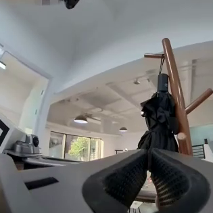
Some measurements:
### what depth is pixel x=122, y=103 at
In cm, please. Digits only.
529.8

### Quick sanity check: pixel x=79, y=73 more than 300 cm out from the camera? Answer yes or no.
No

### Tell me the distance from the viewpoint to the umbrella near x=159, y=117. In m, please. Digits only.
0.213

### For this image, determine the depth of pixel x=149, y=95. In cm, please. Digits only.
446.2

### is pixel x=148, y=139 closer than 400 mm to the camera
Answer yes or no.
Yes

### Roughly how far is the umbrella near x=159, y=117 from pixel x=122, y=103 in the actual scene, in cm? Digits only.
513.7

